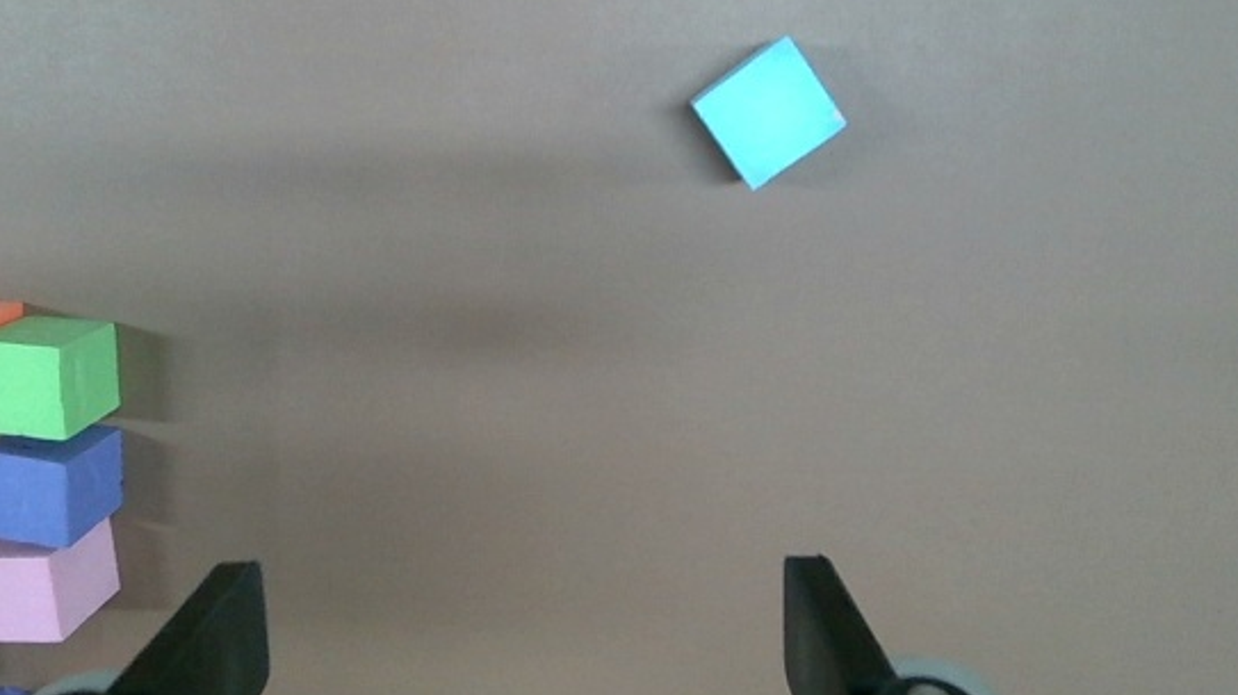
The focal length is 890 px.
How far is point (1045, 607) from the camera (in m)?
0.574
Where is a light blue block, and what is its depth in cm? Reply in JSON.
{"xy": [769, 112], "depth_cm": 47.5}
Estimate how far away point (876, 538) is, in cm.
57.4
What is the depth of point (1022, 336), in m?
0.542
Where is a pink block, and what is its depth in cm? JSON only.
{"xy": [28, 591], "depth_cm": 55.0}
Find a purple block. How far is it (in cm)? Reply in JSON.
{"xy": [44, 488], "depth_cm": 54.0}
